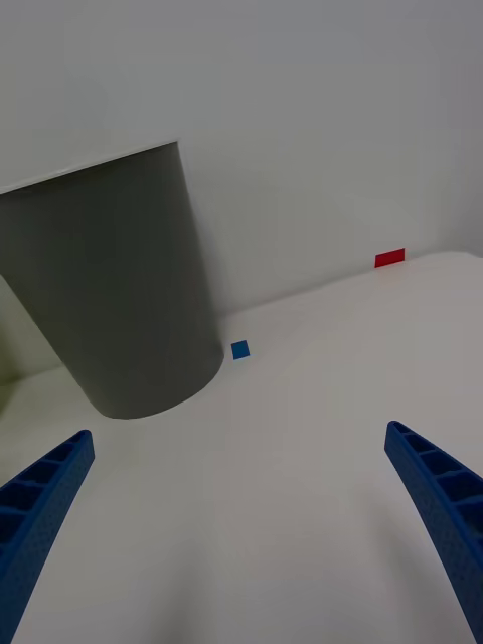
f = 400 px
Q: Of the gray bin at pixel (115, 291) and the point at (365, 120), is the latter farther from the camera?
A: yes
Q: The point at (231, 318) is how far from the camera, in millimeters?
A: The camera is 535 millimeters from the point at (231, 318).
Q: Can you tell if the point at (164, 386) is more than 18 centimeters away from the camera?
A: yes
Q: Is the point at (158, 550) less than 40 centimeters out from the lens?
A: yes
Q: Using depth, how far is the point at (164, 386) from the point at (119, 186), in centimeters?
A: Close to 18.5 centimeters.
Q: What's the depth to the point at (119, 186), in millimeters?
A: Estimated at 288 millimeters.
